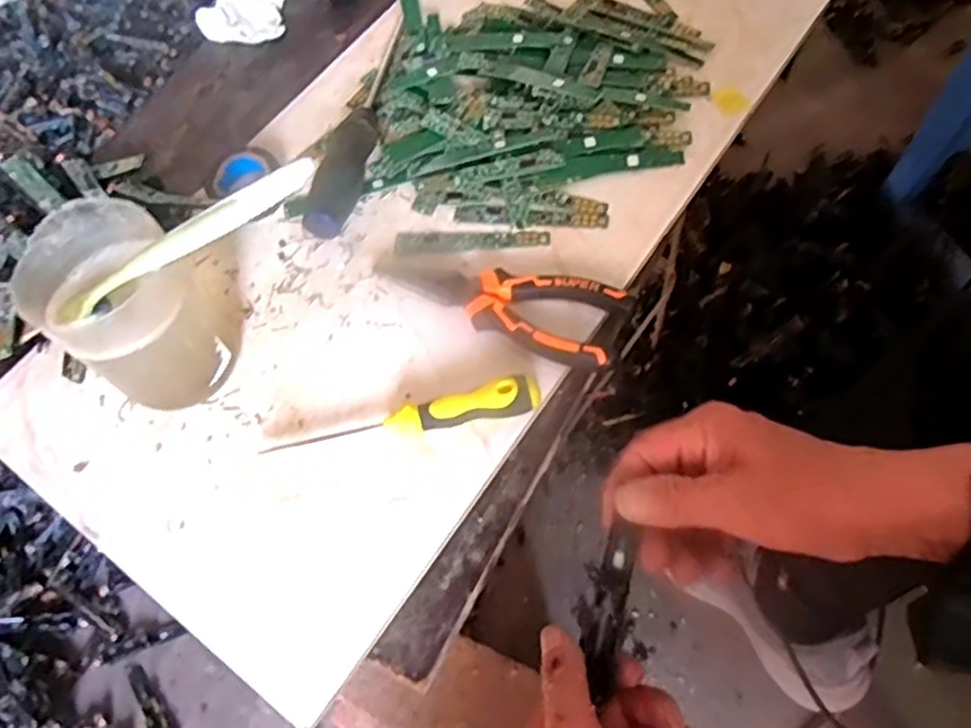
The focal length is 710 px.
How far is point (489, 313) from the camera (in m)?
0.414
